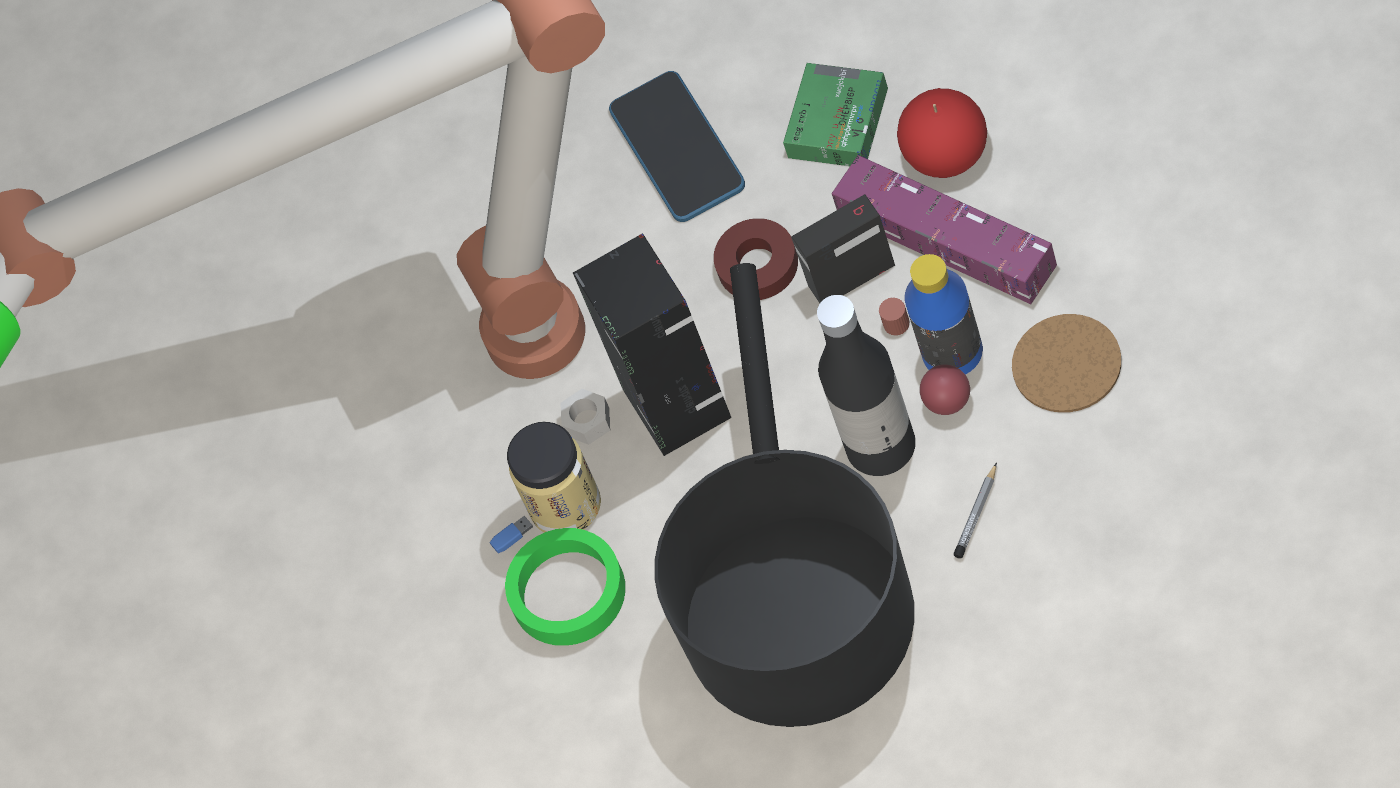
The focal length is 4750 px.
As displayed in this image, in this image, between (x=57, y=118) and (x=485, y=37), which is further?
(x=57, y=118)

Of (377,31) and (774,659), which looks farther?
(377,31)

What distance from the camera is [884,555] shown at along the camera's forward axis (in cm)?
395.7

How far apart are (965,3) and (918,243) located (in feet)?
0.845

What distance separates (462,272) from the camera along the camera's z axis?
159.33 inches

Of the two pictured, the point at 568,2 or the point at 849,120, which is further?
the point at 849,120

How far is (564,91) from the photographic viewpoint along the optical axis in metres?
3.828

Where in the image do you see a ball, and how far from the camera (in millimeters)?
[944,389], 3980 millimeters

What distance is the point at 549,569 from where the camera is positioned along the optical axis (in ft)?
13.177

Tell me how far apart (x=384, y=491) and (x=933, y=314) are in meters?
0.508

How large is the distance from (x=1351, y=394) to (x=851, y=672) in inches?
19.19

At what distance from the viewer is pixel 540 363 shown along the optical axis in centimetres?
408.3

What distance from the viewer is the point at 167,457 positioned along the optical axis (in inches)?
163.06

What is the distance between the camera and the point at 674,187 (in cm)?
416.5

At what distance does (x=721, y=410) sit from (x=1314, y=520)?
20.16 inches

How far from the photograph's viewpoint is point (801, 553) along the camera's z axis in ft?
13.036

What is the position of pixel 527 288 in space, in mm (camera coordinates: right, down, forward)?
(-145, -89, 3997)

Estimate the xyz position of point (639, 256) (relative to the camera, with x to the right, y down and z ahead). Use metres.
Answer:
(-0.050, -0.113, 3.904)
